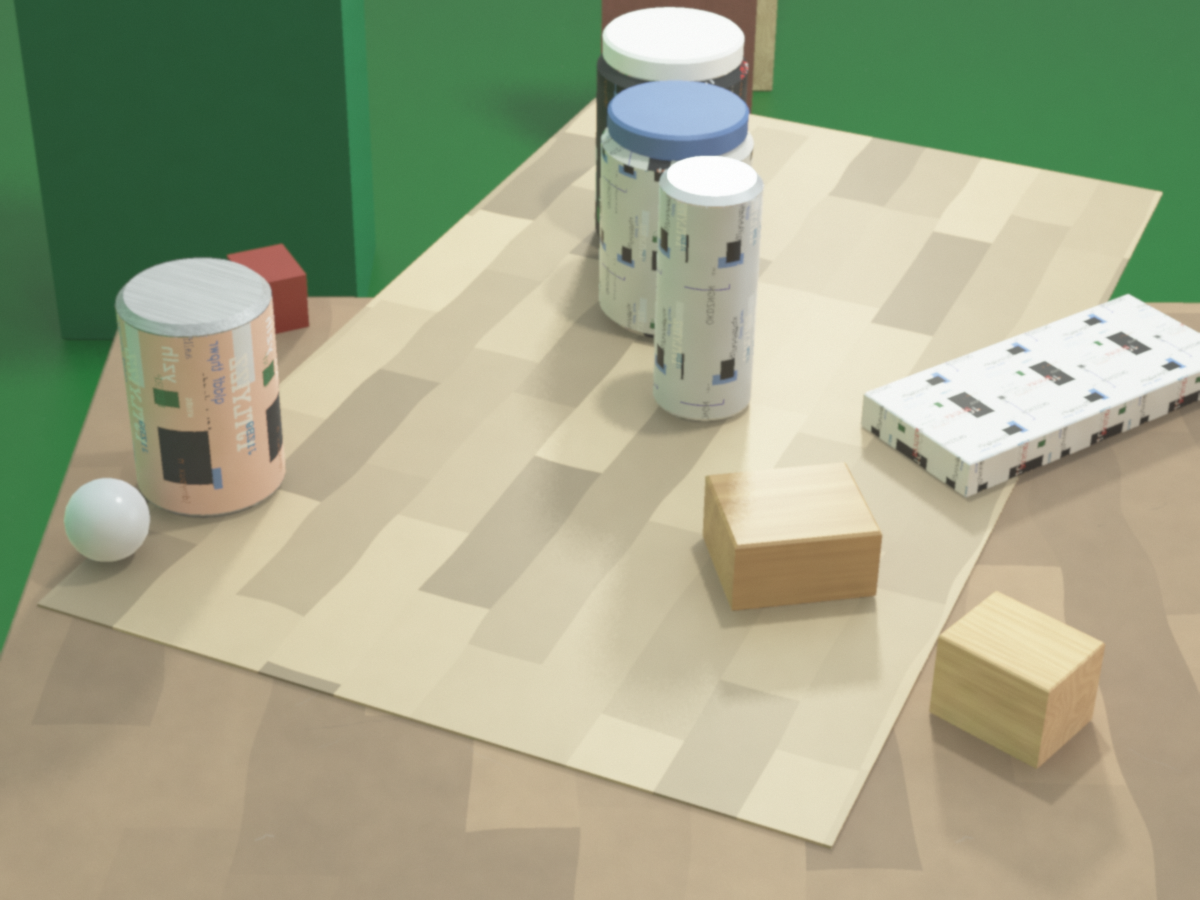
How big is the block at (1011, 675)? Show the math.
True span ≈ 7.8 cm
Endpoints: (938, 639), (1092, 716)
Span in the image = √((1092 - 938)² + (716 - 639)²) = 172 px
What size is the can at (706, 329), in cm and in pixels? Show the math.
True span ≈ 14.0 cm
Endpoints: (703, 422), (712, 157)
Span in the image = √((712 - 703)² + (422 - 157)²) = 265 px
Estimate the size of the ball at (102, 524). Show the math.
True span ≈ 3.9 cm
Endpoints: (77, 550), (136, 490)
Span in the image = √((136 - 77)² + (550 - 490)²) = 84 px
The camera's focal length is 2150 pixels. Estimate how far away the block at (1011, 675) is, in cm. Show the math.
Distance = focal length · true span / span in the image = 2150 · 7.8 / 172 = 97.5 cm
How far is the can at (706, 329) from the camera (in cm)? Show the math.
Distance = focal length · true span / span in the image = 2150 · 14.0 / 265 = 113.6 cm
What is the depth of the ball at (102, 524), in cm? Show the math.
Distance = focal length · true span / span in the image = 2150 · 3.9 / 84 = 99.8 cm
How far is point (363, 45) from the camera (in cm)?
286.2
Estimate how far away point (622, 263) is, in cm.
120.1
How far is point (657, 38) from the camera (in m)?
1.251
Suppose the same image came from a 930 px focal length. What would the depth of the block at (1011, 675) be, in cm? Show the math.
Distance = focal length · true span / span in the image = 930 · 7.8 / 172 = 42.2 cm
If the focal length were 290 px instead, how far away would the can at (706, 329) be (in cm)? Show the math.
Distance = focal length · true span / span in the image = 290 · 14.0 / 265 = 15.3 cm
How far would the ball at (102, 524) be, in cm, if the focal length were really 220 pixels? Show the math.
Distance = focal length · true span / span in the image = 220 · 3.9 / 84 = 10.2 cm
